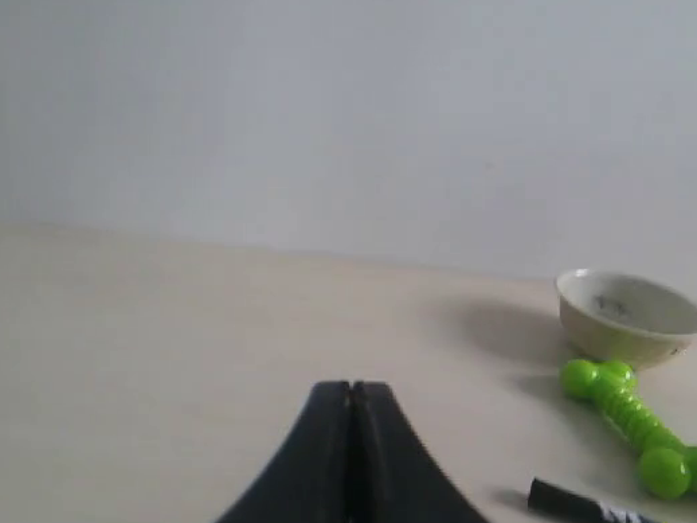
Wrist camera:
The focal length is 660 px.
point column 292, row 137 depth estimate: 65.5 centimetres.
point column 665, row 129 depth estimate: 64.7 centimetres.
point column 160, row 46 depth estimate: 61.9 centimetres.
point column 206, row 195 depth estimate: 68.3 centimetres.
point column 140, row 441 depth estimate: 41.7 centimetres.
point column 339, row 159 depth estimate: 66.4 centimetres.
